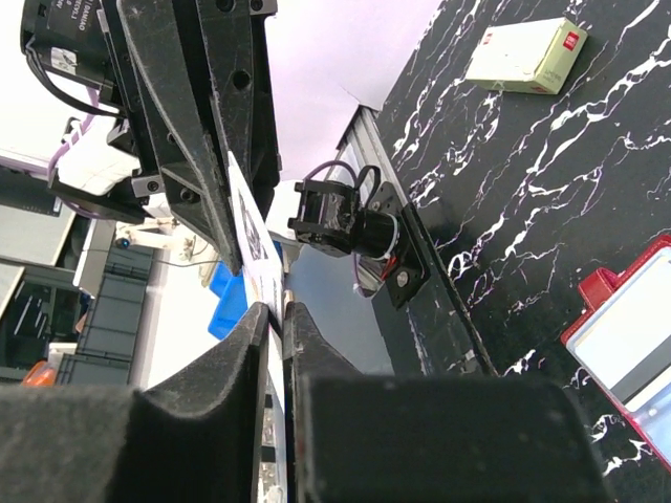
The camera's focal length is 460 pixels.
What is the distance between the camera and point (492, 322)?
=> 0.438 m
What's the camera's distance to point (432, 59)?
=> 0.658 m
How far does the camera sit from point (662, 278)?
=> 0.304 m
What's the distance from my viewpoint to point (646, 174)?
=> 0.344 m
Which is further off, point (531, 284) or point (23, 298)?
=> point (23, 298)
